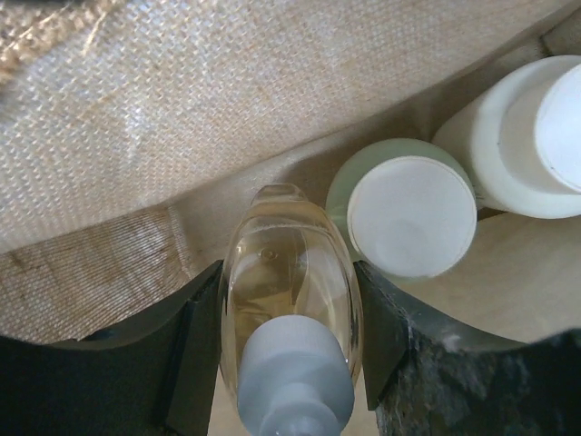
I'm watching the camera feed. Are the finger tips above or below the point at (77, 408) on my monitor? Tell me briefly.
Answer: The finger tips appear above the point at (77, 408) in the image.
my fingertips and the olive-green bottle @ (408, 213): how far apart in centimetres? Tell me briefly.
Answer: 5.2 cm from the fingertips.
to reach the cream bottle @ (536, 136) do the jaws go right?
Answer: Yes.
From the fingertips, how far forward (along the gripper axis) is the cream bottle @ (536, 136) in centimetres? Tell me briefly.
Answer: Approx. 1.7 cm.
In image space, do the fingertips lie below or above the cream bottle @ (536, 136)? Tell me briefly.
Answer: The fingertips appear below the cream bottle @ (536, 136) in the image.
